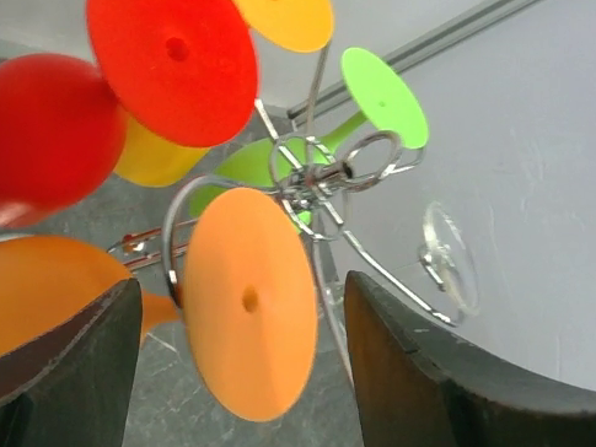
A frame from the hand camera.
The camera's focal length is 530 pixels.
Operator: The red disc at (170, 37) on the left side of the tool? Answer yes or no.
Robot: Yes.
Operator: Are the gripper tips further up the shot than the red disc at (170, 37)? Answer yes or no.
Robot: No.
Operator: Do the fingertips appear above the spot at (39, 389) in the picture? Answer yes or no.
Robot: Yes.
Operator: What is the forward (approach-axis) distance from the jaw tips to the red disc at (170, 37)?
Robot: Still 8.7 cm.
